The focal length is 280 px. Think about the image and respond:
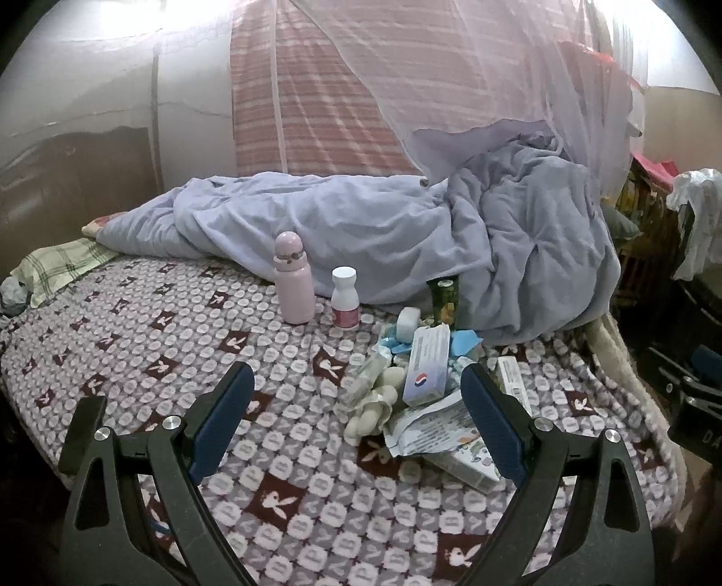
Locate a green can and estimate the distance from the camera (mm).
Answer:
[444, 303], 409 mm

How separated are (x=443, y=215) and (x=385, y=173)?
110.3cm

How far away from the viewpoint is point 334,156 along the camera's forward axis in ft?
4.599

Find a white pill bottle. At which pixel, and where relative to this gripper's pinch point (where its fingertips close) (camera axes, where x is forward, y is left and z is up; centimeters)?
[345, 299], offset (33.9, 1.8, 2.7)

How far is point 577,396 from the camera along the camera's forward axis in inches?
11.94

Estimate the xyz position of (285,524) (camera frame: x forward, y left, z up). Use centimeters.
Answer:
(19.8, 7.0, -22.7)

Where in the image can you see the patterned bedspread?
(158,342)

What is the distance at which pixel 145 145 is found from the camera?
4.181 feet

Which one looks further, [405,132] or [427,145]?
[427,145]

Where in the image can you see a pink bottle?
(293, 283)

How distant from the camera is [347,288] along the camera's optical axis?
1.517ft

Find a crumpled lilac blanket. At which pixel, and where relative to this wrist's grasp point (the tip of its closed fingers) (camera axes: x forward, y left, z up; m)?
(406, 235), offset (0.329, -0.084, 0.136)

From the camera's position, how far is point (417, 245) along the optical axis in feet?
1.451

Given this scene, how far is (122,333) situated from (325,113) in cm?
139.7

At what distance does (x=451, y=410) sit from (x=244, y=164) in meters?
1.683

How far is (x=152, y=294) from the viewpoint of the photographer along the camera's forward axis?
1.910 feet

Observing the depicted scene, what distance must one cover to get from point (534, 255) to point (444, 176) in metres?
0.253

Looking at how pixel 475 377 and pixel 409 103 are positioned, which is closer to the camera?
pixel 475 377

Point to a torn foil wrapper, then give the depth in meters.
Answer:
[429, 433], 0.254 meters

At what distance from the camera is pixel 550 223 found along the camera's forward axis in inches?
14.14

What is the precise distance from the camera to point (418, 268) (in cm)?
44.1

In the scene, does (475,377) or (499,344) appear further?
(499,344)

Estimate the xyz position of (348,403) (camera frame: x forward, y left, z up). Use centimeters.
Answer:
(32.0, 1.1, -13.2)
